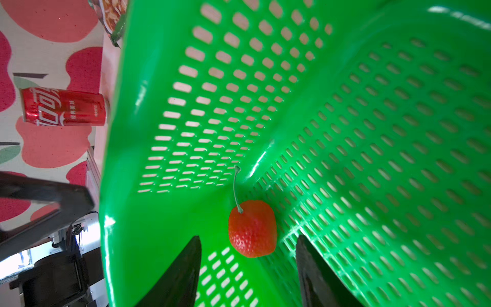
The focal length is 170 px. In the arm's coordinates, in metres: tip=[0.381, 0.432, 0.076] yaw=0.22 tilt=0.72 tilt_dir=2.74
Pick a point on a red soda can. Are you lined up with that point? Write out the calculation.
Red soda can: pixel (63, 105)
Going straight down, the gripper lands at: (285, 213)
Error right in the picture ≈ -0.401 m
Error up in the picture ≈ 0.109 m
Picture right, in the arm's axes = (cos(yaw), sin(yaw)) = (cos(0.22), sin(0.22)) = (0.976, 0.218)
Picture up, in the arm's axes = (-sin(yaw), cos(yaw)) = (-0.218, 0.976)
Move = error right * picture right + error up * picture up = -0.401 * (0.976, 0.218) + 0.109 * (-0.218, 0.976) = (-0.415, 0.019) m
Goal = tip + move = (0.381, 0.432) + (-0.415, 0.019) = (-0.034, 0.451) m
Distance to move = sqrt((-0.415)^2 + 0.019^2) = 0.415 m
Lined up (within 0.02 m)? 0.415 >= 0.02, so no
